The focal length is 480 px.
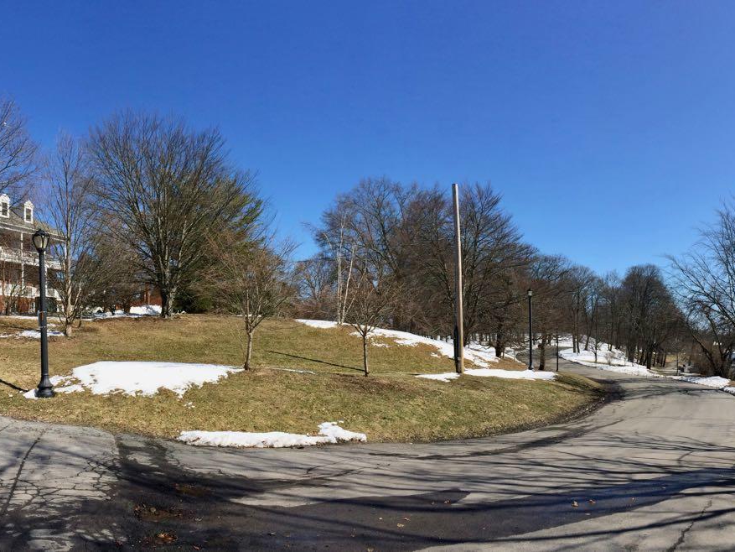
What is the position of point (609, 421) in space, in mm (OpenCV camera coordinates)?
(7208, 4317, 14038)

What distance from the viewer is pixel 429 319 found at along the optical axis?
41.1 meters

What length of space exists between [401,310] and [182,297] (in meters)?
15.0

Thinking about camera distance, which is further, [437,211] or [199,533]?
[437,211]

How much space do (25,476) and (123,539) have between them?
2.30m

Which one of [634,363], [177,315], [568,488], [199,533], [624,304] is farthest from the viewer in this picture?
[624,304]

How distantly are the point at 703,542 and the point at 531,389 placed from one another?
566 inches

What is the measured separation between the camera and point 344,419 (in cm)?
1143

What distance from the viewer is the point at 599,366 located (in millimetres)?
42279

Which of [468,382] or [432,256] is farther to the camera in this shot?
[432,256]

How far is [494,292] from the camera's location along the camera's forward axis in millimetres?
36964

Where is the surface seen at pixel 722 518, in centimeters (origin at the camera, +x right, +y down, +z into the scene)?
(385, 263, 506)

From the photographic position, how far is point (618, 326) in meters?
67.5

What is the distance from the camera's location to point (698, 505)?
5510mm

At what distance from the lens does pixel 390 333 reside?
2978cm

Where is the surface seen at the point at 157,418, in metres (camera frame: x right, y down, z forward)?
(-4.30, 2.92, 10.17)

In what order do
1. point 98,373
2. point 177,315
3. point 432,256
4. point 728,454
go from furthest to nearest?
point 432,256, point 177,315, point 98,373, point 728,454

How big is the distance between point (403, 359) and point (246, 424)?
49.3 ft

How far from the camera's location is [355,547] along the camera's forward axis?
4.28 m

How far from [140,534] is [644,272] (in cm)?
7259

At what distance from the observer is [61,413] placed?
10.1 metres

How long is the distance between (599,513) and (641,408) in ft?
46.4

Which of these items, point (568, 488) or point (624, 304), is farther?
point (624, 304)
